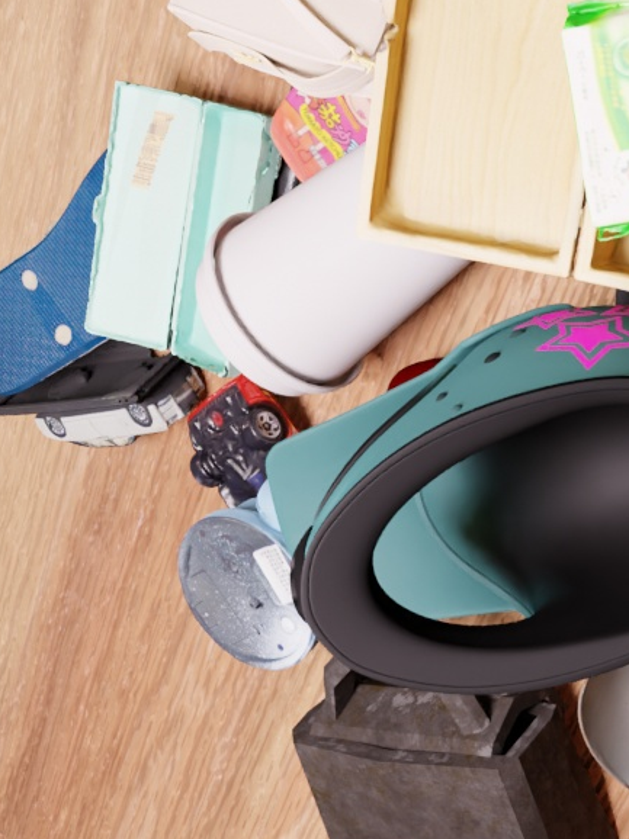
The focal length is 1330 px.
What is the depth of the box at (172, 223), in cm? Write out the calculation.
Endpoints: (200, 98), (144, 347)
Actual size ≈ 18.1 cm
Size in pixels = √((200 − 144)² + (347 − 98)²) = 255 px
Depth = focal length × actual size / size in pixels = 1330 × 18.1 / 255 = 94.4 cm
